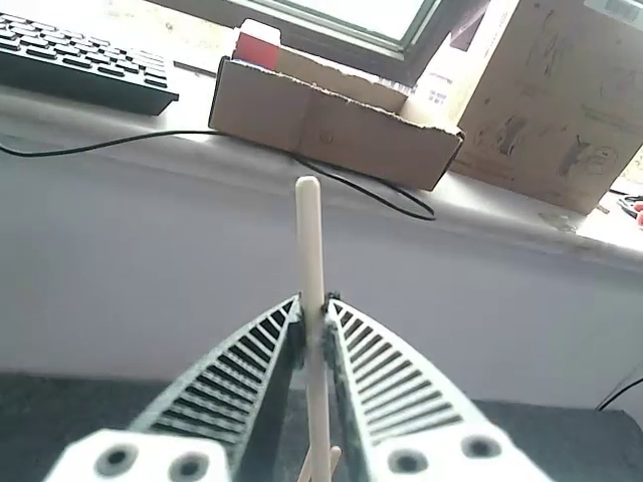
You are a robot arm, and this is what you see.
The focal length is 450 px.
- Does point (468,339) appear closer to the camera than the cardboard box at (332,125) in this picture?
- no
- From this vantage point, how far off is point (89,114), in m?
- around 0.293 m
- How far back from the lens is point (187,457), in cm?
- around 7.3 cm
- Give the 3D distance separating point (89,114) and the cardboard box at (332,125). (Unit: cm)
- around 16.1 cm
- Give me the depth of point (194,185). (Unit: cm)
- around 36.0 cm
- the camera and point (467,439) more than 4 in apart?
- no
